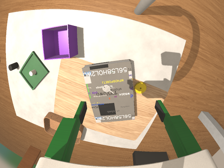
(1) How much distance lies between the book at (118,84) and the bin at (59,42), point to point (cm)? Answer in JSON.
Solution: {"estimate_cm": 24.9}
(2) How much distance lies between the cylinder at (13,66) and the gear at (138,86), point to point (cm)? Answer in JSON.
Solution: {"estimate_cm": 52.5}
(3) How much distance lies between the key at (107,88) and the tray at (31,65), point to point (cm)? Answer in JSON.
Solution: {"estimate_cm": 32.7}
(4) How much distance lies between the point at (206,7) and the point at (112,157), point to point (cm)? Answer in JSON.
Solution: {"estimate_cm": 323.4}
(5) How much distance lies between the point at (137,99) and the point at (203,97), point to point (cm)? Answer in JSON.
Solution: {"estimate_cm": 179.0}
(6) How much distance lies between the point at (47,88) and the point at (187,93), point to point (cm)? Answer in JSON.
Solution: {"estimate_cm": 173.9}
